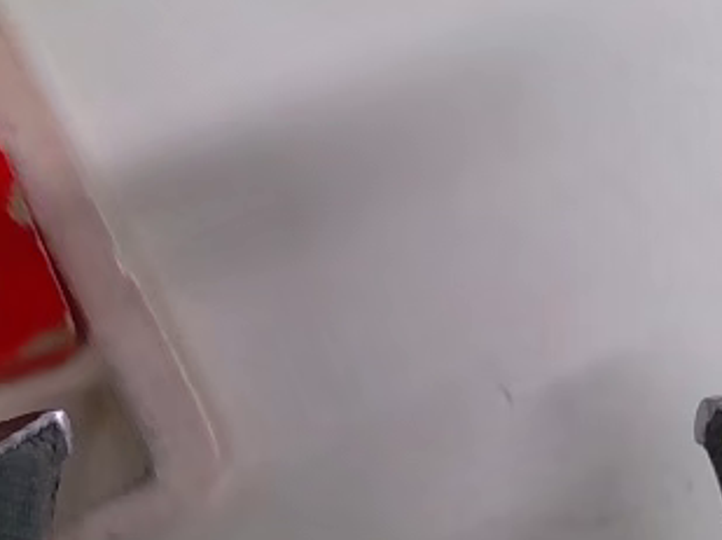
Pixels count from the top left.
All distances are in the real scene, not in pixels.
The distance from the spot at pixel (461, 64) to the spot at pixel (316, 405) is seven centimetres.
In the real scene, the spot at pixel (431, 176) and the spot at pixel (209, 312) are separated by five centimetres, point to point.
The depth at the spot at pixel (108, 361) is twelve centimetres.
The camera sees the spot at pixel (209, 312) at a depth of thirteen centimetres.
Between the spot at pixel (706, 351) and the spot at pixel (316, 405), the lens is nearest to the spot at pixel (316, 405).
Between the spot at pixel (108, 361) and the spot at pixel (155, 80), the distance is five centimetres.
Relative to the camera, the spot at pixel (155, 80) sits at a depth of fifteen centimetres.
